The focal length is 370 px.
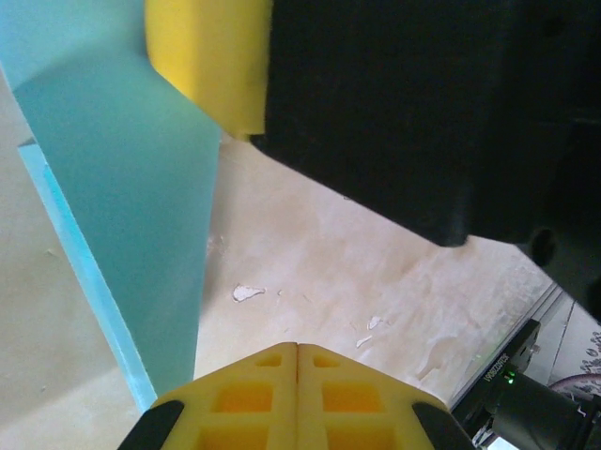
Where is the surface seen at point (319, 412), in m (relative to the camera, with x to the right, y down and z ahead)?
(0.004, 0.031, 0.061)

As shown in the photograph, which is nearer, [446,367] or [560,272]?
[560,272]

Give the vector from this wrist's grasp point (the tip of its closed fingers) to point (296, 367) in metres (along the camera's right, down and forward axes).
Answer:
(0.000, -0.005, -0.017)

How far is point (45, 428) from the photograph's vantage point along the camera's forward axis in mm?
85

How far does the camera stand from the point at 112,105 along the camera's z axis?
72mm

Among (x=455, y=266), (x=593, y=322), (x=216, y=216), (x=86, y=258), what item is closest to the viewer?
(x=86, y=258)

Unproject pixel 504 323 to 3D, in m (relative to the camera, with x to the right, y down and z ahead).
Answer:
(0.191, 0.087, 0.332)

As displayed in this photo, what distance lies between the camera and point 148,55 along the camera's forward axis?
0.236 ft

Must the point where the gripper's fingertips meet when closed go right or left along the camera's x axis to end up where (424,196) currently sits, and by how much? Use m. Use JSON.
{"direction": "right", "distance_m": 0.018}

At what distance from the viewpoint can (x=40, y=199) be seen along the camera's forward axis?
7.1cm

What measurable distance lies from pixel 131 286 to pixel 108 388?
31 mm

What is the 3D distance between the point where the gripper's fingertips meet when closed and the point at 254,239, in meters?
0.037

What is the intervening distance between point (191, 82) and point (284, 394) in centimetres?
5.7

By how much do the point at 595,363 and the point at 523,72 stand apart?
71.0cm

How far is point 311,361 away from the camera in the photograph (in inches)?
3.18

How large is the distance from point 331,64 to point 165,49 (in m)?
0.034

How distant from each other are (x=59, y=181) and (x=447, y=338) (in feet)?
0.798

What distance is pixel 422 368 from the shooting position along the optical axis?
232mm

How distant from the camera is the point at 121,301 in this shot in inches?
3.24

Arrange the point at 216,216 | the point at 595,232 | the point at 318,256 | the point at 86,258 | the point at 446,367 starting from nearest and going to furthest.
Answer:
the point at 595,232 → the point at 86,258 → the point at 216,216 → the point at 318,256 → the point at 446,367

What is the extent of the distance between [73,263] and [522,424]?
0.379 metres

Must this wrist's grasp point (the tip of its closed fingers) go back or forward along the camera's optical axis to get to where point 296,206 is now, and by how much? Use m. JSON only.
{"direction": "forward", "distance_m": 0.023}

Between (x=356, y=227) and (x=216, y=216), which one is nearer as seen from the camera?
(x=216, y=216)

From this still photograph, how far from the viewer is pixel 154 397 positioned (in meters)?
0.097

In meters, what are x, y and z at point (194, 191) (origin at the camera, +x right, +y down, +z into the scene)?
(-0.024, -0.009, 0.089)

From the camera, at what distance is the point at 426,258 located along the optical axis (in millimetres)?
188

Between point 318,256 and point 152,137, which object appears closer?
point 152,137
